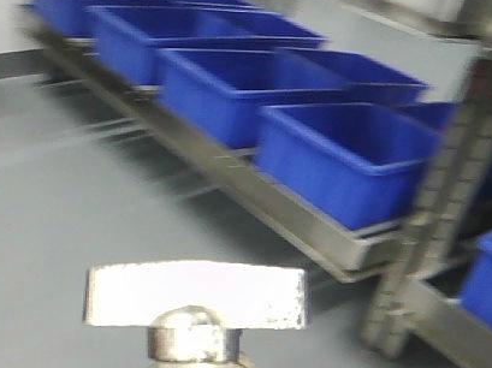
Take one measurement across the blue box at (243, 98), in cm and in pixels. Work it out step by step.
Actual span ≈ 54.3 cm
Endpoints: (159, 97), (342, 100)
Span in pixels = √((342 − 159)² + (100 − 97)²) = 183 px
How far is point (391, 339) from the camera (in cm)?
151.5
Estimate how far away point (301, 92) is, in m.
1.661
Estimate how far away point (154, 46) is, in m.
1.796
